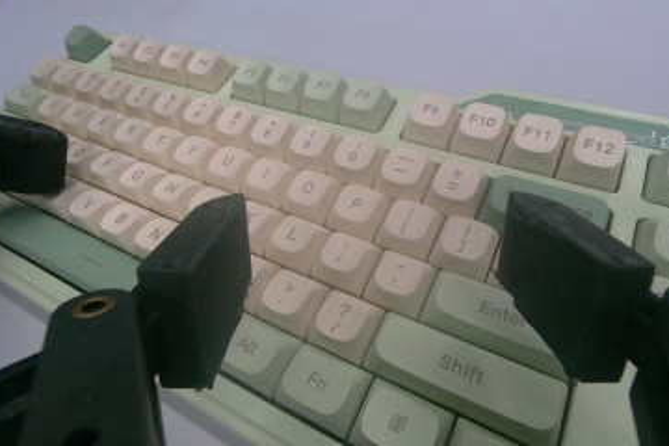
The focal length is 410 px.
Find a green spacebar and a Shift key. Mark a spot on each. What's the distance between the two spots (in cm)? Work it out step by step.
Green spacebar: at (69, 253), depth ≈ 14.5 cm
Shift key: at (480, 385), depth ≈ 10.1 cm
Gap in the image plane ≈ 13.7 cm
Depth gap = 14.5 - 10.1 = 4.4 cm
Distance = √(gap in the image plane² + depth gap²) = √(13.7² + 4.4²) = 14.4 cm
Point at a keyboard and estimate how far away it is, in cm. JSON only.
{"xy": [387, 354], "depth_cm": 10.8}
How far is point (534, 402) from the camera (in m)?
0.097
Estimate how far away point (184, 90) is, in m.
0.196
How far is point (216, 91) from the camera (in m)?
0.192
